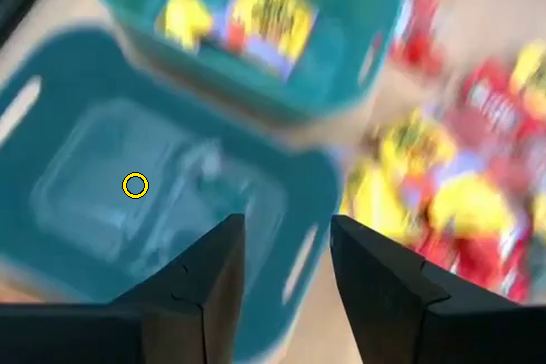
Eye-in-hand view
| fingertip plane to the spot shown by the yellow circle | 15.6 centimetres |
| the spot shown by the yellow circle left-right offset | Left by 10.7 centimetres |
